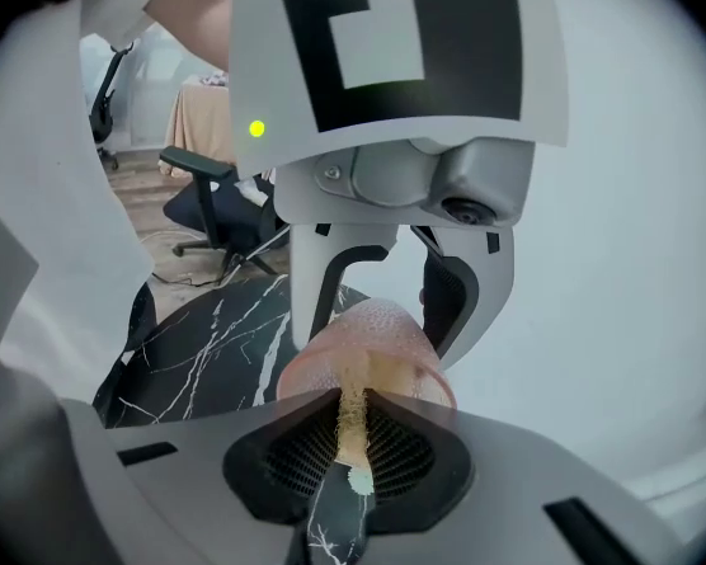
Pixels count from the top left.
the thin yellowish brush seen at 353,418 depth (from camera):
75 millimeters
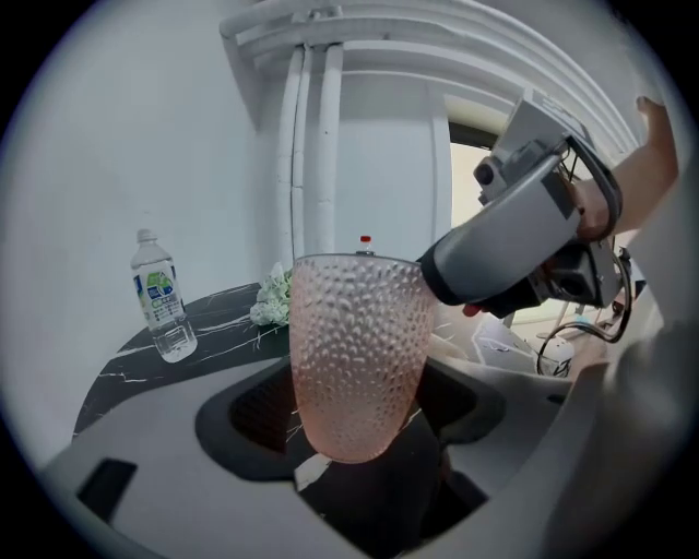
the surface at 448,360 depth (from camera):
89 millimeters
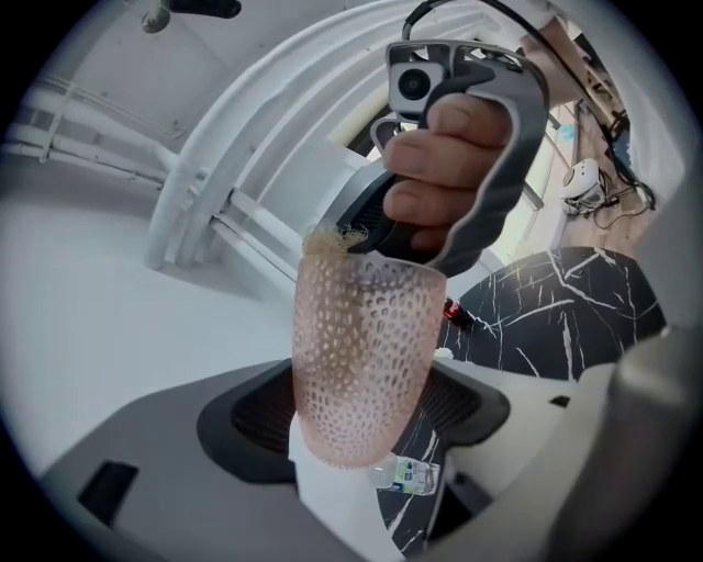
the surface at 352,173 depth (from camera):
882 millimeters
